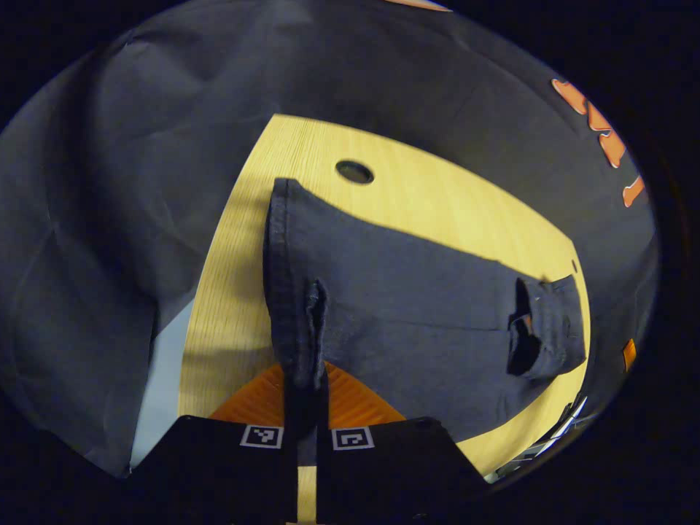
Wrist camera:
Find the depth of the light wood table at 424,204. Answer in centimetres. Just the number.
35.6
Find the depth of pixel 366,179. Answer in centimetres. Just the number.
33.5
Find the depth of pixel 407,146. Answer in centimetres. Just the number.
44.6
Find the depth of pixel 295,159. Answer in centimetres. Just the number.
30.7
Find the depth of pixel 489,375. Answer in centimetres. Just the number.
22.0
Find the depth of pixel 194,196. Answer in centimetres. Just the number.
46.6
